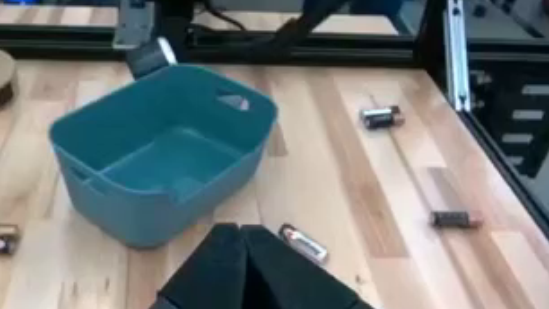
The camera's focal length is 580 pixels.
[request] Need depth of the spot at pixel <135, 248> from the camera. (in inches) A rough figure will do.
[reply] 20 in
[request] Tell me the distance from the viewpoint to the spot at pixel <158, 175>. (in inches) A rough figure will do.
[reply] 23 in
[request] Depth to the spot at pixel <131, 304>, please. (in inches) A rough figure will do.
[reply] 18 in
[request] Can you tell how far the spot at pixel <13, 207> is from the camera in inches? A rough figure will do.
[reply] 21 in
[request] Please compare the spot at pixel <88, 92> and the spot at pixel <415, 49> and say which is nearer to the camera.
[reply] The spot at pixel <88, 92>
